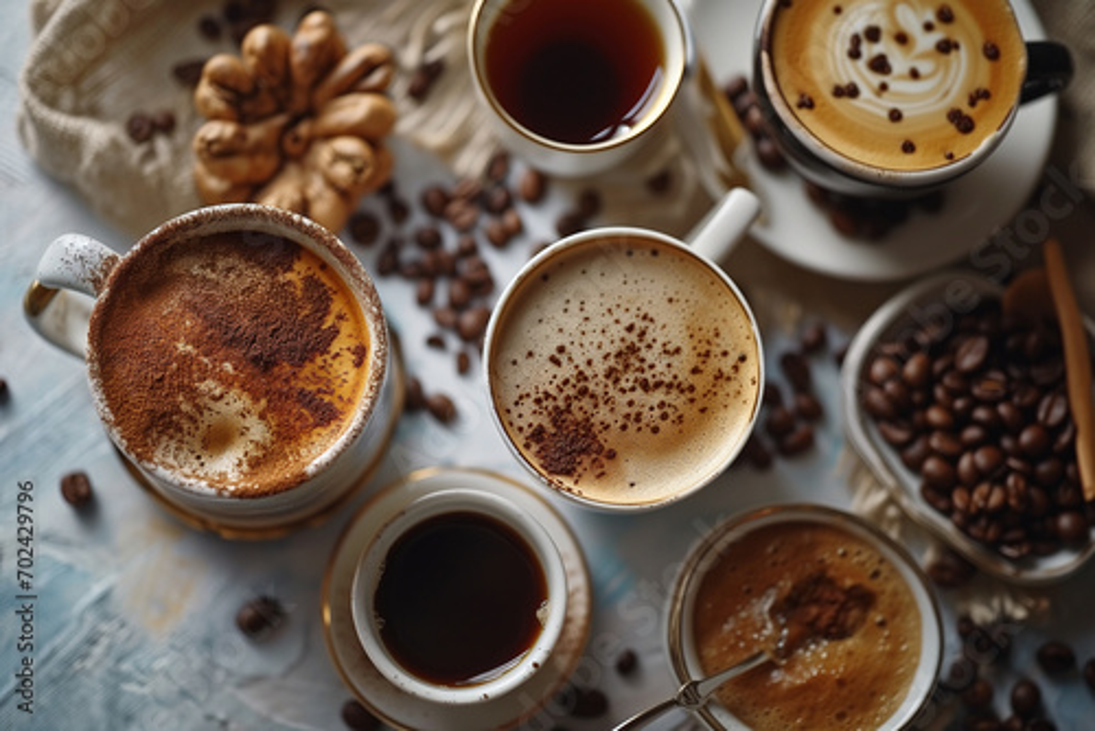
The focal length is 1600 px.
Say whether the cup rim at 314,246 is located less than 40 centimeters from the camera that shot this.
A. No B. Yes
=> A.
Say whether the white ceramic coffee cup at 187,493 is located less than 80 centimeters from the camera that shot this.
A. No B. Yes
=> B.
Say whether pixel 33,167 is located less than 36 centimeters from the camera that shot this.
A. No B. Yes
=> A.
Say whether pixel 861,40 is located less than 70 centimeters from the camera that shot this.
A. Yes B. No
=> A.
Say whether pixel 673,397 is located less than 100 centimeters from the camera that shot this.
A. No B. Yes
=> B.
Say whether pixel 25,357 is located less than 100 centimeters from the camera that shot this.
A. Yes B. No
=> A.
